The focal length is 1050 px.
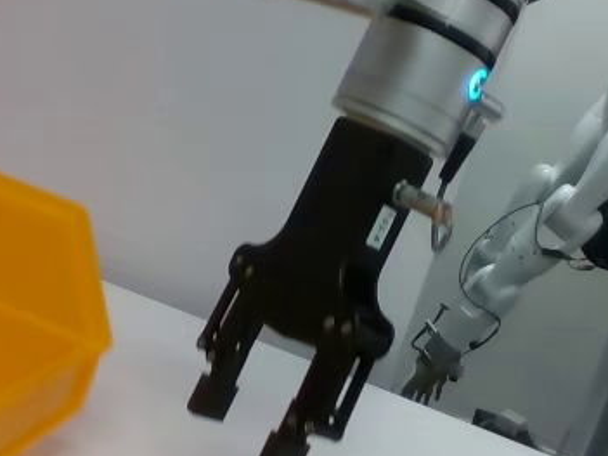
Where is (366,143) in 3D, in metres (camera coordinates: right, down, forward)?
(0.030, -0.040, 0.498)

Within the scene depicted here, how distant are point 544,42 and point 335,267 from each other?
2144 mm

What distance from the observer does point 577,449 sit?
7.054 feet

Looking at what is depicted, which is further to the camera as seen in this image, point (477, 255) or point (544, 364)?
point (544, 364)

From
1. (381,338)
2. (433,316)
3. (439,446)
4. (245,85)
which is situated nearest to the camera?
(381,338)

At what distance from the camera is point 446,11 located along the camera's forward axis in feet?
1.613

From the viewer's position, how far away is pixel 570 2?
2484 millimetres

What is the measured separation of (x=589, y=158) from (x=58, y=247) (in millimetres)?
1784

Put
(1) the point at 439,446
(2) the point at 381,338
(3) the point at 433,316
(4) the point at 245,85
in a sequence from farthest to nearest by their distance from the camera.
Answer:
(3) the point at 433,316, (4) the point at 245,85, (1) the point at 439,446, (2) the point at 381,338

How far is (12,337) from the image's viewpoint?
0.533 metres

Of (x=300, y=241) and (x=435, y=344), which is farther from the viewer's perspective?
(x=435, y=344)

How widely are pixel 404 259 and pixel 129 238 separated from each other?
0.737 ft

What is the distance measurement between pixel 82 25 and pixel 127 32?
0.037 meters

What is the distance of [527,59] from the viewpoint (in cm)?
252.3

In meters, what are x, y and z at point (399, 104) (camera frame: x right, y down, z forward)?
(0.045, -0.058, 0.492)

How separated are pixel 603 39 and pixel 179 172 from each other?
6.135 feet

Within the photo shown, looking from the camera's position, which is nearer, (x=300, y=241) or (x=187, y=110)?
(x=300, y=241)

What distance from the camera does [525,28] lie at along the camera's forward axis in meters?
2.510

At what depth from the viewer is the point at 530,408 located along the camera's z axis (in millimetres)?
2585

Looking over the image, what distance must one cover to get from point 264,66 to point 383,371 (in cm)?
26.7

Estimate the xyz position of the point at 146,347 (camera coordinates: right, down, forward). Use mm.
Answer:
(-109, 82, 735)

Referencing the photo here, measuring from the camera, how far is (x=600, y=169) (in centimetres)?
193.6

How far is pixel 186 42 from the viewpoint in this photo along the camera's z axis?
83.5cm
